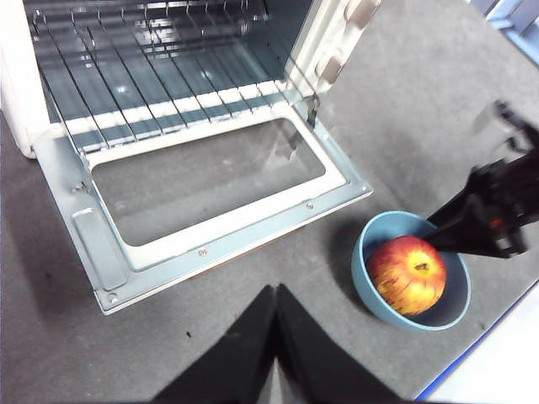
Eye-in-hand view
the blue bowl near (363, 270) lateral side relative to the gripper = Right
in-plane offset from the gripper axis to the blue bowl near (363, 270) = 7.9 centimeters right; 10.9 centimeters down
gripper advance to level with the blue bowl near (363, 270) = 19.9 centimeters
